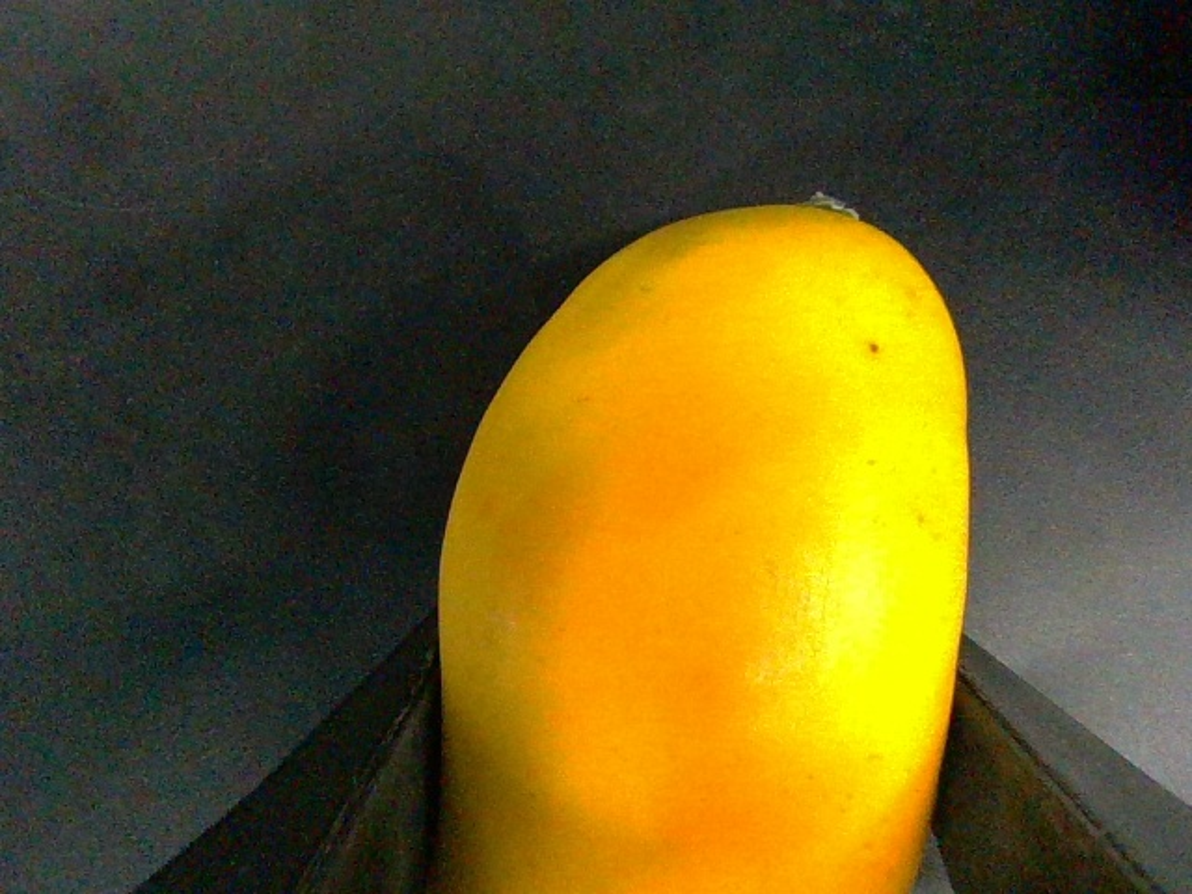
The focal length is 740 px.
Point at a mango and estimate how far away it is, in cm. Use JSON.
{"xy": [717, 580], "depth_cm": 6.6}
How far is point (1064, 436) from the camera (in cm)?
11.8
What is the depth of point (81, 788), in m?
0.125
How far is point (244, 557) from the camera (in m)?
0.128
